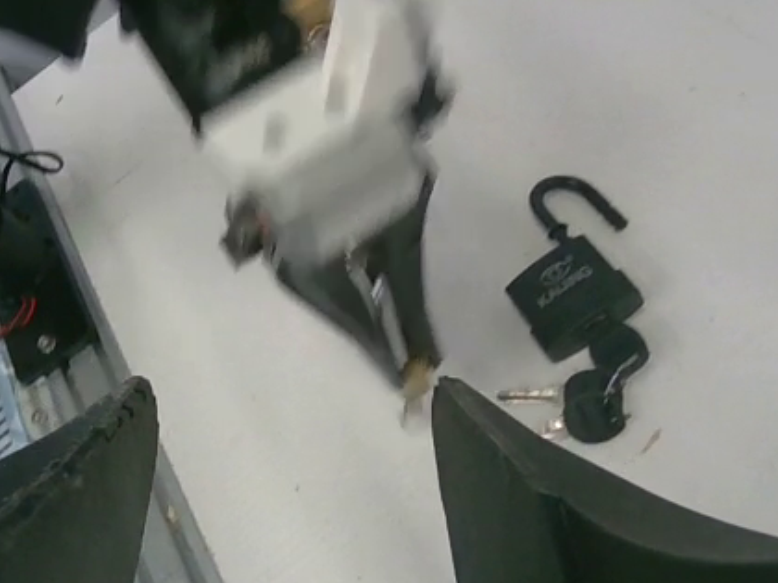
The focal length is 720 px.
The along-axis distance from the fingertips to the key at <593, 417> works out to eleven centimetres.
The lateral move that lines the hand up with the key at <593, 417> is fifteen centimetres to the right.
